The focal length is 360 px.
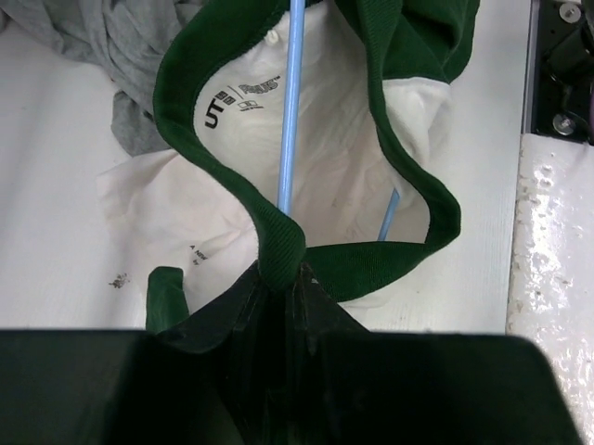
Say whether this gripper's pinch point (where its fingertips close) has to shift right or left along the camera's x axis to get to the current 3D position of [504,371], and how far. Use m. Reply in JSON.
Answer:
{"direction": "right", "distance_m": 0.024}

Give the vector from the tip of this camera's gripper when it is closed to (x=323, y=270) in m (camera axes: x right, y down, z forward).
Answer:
(0.018, 0.001, 0.003)

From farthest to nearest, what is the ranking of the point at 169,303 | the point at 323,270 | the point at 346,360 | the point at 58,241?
the point at 58,241 > the point at 169,303 > the point at 323,270 > the point at 346,360

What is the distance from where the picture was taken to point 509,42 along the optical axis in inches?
18.92

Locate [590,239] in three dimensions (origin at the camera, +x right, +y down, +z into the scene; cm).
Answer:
(36.4, 1.4, 43.8)

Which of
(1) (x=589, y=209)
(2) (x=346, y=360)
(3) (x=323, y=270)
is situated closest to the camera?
(2) (x=346, y=360)

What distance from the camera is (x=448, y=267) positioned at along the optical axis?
0.423m

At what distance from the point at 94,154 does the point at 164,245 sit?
0.468 feet

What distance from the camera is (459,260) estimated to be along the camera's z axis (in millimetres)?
426

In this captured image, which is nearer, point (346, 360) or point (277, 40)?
point (346, 360)

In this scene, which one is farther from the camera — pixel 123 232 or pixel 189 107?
pixel 123 232

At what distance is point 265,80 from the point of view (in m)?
0.161

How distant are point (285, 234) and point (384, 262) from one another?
66 mm

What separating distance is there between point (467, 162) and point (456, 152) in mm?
19

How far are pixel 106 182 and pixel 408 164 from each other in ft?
1.202

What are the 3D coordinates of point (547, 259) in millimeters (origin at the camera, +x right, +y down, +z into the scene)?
(305, 37, 431)

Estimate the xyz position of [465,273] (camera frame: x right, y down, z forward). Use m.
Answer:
(0.202, 0.054, 0.423)

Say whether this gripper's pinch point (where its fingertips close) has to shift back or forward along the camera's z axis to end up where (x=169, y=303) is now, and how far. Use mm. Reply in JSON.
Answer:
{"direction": "forward", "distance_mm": 223}

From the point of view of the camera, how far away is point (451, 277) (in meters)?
0.422

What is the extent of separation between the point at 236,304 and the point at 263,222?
0.103 feet

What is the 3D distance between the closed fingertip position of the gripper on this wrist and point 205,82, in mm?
85

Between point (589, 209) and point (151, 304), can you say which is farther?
point (589, 209)

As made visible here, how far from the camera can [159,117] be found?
149 millimetres

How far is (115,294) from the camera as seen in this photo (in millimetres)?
399

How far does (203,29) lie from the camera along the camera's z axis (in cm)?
13.5

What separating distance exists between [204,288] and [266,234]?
0.288 meters

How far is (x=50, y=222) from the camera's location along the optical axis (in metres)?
0.409
